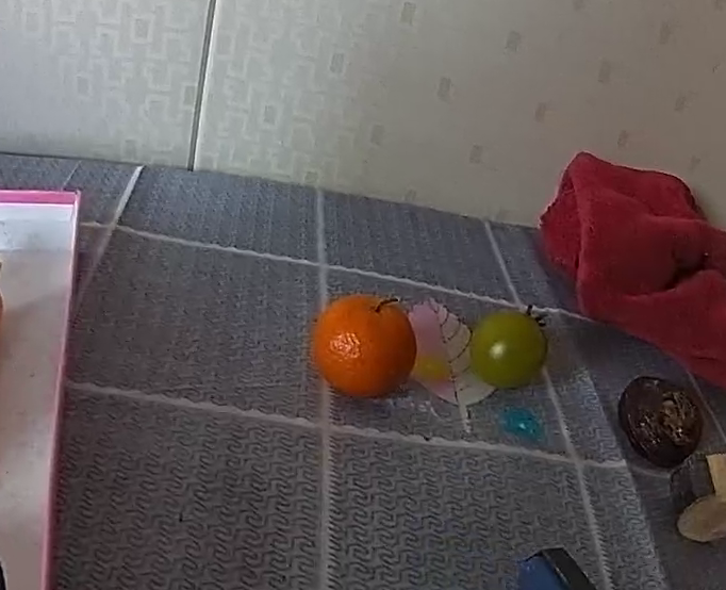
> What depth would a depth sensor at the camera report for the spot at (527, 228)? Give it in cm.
The spot at (527, 228) sits about 41.4 cm away.
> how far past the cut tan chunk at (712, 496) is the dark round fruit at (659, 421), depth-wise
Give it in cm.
The dark round fruit at (659, 421) is 3.8 cm farther back.
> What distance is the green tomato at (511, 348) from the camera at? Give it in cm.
Depth: 26.4 cm.
